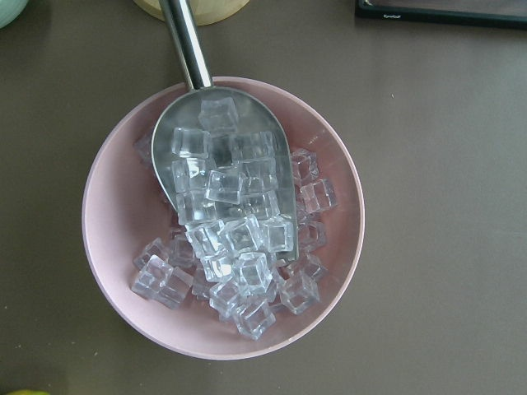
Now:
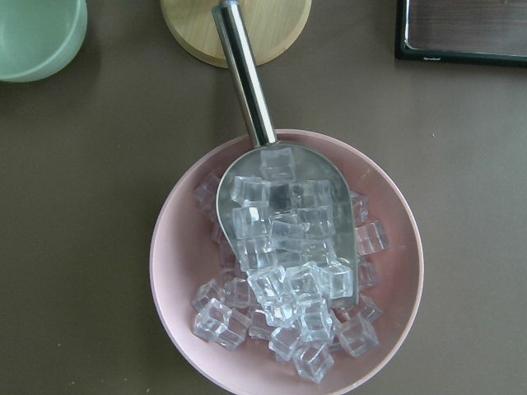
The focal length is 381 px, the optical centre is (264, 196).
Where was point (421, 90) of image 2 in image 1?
[380, 49]
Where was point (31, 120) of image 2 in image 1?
out of view
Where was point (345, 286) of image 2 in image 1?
[286, 242]
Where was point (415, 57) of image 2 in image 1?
[374, 14]
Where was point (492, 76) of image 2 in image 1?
[454, 37]
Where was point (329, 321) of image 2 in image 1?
[269, 276]
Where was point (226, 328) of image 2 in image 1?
[165, 285]
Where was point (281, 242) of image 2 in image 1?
[219, 194]
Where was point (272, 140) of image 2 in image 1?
[207, 84]
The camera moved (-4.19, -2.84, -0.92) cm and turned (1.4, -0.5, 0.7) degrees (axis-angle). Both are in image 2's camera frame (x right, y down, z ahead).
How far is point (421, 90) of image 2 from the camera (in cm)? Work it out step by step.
Same point in image 1: (380, 49)
Lens distortion: small
Corrected for the turn = (380, 49) rotated by (-1.4, 0.5, -0.7) degrees = (381, 58)
Disparity in x = 381 − 421 = -40 px
Pixels from centre = 381 − 264 = 117 px
Depth = (focal length × move right − pixels from centre × move ahead) ÷ disparity = (381 × (-4.19) − 117 × (-0.92)) ÷ (-40) = (-1596.39 − (-107.64)) ÷ (-40) = -1488.75 ÷ (-40) = 37.2 cm
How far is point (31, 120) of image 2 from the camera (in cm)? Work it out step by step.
Same point in image 1: out of view, so can't triangulate
Estimated depth ≈ 38.2 cm
